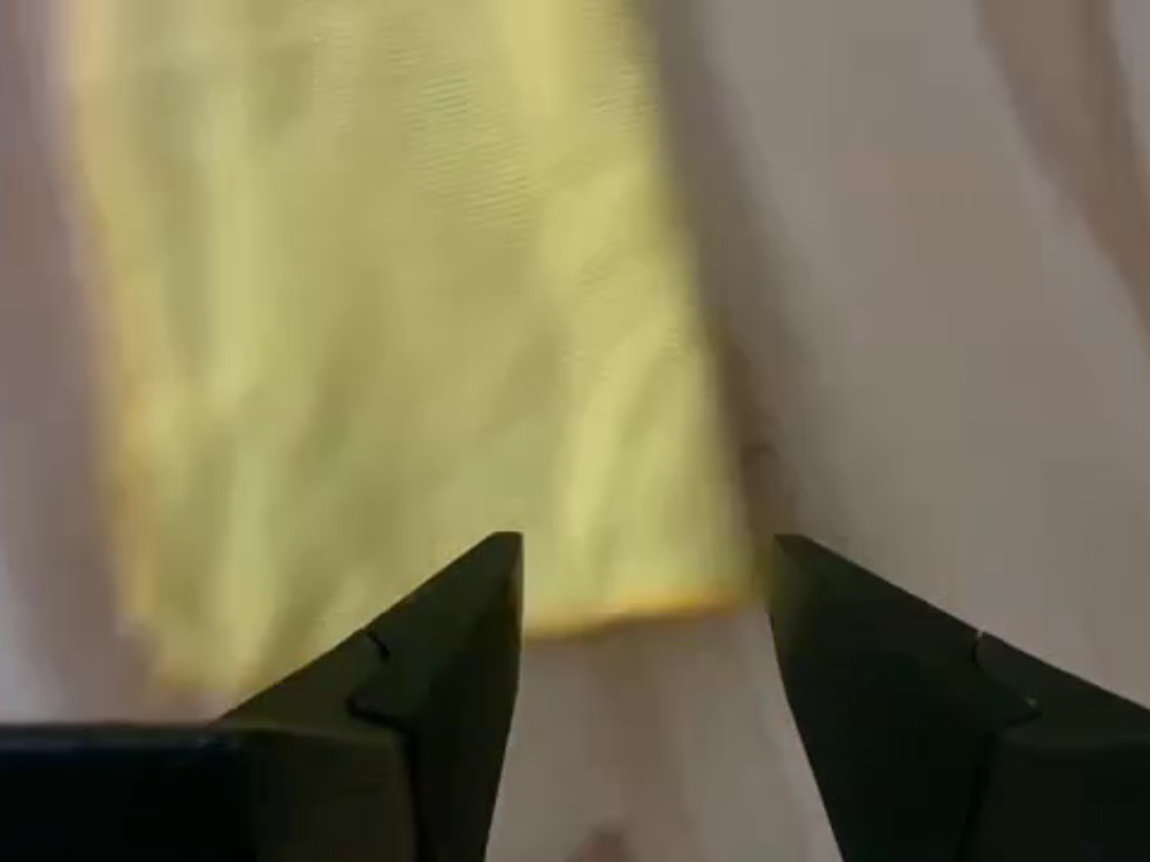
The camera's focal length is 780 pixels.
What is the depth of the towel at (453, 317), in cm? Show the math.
Actual size: about 14.6 cm
Edges: (109, 355), (695, 291)
Size in pixels = sqrt((695 - 109)^2 + (355 - 291)^2) = 589 px
Distance from the camera = focal length * actual size / size in pixels = 780 * 14.6 / 589 = 19.3 cm
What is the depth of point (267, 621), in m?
0.185
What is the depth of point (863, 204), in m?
0.182
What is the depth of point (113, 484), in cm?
19.0
